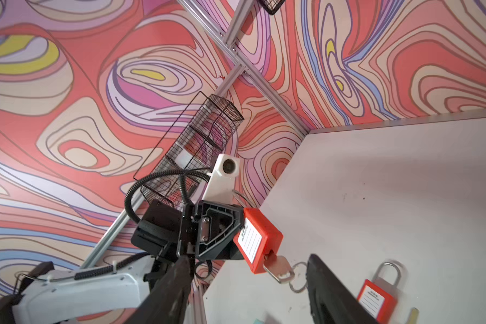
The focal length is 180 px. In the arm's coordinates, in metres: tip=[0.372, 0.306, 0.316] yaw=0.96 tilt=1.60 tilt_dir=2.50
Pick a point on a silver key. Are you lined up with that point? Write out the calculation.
Silver key: pixel (278, 267)
Spot straight below the gripper: below the picture
Error right in the picture ≈ -0.017 m
Error up in the picture ≈ 0.037 m
Picture right, in the arm's axes = (cos(yaw), sin(yaw)) = (cos(0.96), sin(0.96)) = (0.574, 0.819)
Picture up, in the arm's axes = (-sin(yaw), cos(yaw)) = (-0.819, 0.574)
Move = error right * picture right + error up * picture up = -0.017 * (0.574, 0.819) + 0.037 * (-0.819, 0.574) = (-0.040, 0.007) m
Goal = tip + move = (0.372, 0.306) + (-0.040, 0.007) = (0.332, 0.313) m
Length of the move = sqrt((-0.040)^2 + 0.007^2) = 0.041 m
Lined up (within 0.02 m)? 0.041 >= 0.02, so no
